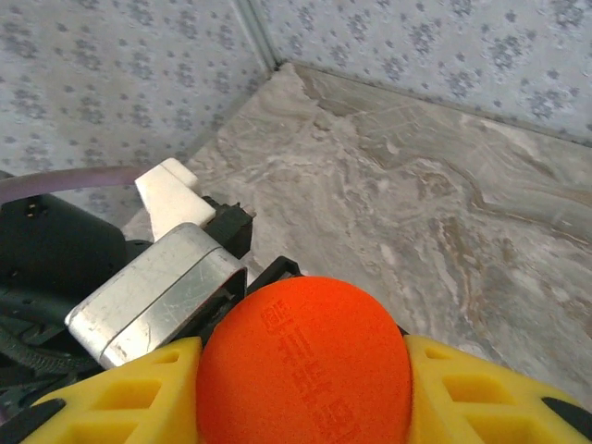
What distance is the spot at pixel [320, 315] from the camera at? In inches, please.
3.4 in.

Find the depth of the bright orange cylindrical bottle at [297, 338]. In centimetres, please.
8.2 cm.

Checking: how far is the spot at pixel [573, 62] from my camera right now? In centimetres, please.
40.5 cm.

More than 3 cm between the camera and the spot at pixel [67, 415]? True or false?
True.

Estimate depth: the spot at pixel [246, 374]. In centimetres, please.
7.8 cm.

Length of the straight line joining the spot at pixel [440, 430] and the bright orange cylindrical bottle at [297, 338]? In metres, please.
0.034 m.

